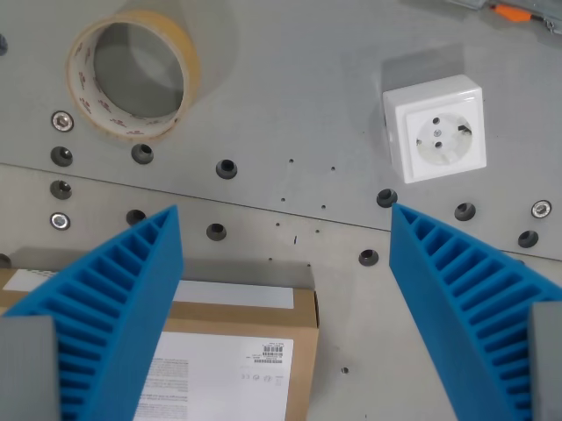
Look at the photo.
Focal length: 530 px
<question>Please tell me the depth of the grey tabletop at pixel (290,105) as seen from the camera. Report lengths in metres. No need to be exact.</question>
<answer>approx. 0.42 metres</answer>
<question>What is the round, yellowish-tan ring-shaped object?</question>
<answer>A roll of tape</answer>
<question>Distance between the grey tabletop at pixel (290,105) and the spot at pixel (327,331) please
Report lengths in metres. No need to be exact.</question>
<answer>approx. 0.23 metres</answer>
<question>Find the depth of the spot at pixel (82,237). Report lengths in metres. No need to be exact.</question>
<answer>approx. 0.48 metres</answer>
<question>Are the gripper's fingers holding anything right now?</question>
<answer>No, nothing is between them.</answer>
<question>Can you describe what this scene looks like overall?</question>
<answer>A grey work surface with scattered holes and bolts is seen from above, with a seam running across it. A roll of tape, a white power socket and a cardboard box with white labels rest on it, and part of a grey and orange object shows at the top right. Two blue ribbed gripper fingers reach in from the sides.</answer>
